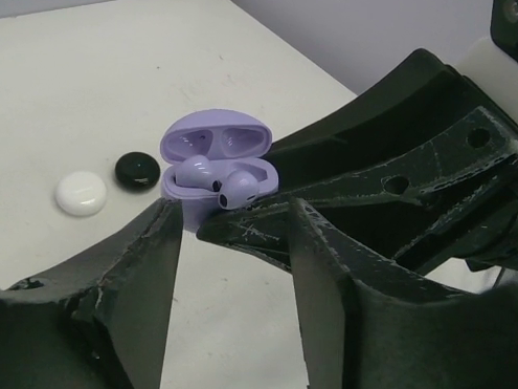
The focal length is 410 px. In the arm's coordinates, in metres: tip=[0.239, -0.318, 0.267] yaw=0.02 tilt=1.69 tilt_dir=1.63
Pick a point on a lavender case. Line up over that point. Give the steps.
Lavender case: at (230, 137)
Spot straight below the gripper: (218, 239)
Error right in the picture ≈ -0.003 m
Error up in the picture ≈ 0.034 m
Picture right, in the arm's axes = (cos(yaw), sin(yaw)) = (cos(0.02), sin(0.02)) = (1.000, 0.020)
Picture up, in the arm's axes = (-sin(yaw), cos(yaw)) = (-0.020, 1.000)
Move = error right × picture right + error up × picture up = -0.003 × (1.000, 0.020) + 0.034 × (-0.020, 1.000) = (-0.004, 0.034) m
Target = tip + move = (0.239, -0.318) + (-0.004, 0.034) = (0.235, -0.284) m
Distance to move = √((-0.004)² + 0.034²) = 0.034 m
Already lined up (within 0.02 m)? 0.034 ≥ 0.02, so no
